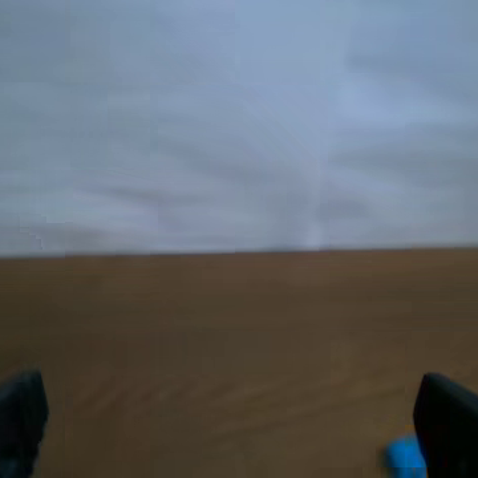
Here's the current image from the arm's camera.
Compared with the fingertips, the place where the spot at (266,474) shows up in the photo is lower.
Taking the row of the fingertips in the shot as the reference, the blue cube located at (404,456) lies below it.
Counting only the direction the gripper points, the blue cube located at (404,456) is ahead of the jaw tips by 20.5 cm.
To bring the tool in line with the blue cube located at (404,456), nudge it right.
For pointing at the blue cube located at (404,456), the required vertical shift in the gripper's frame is down.
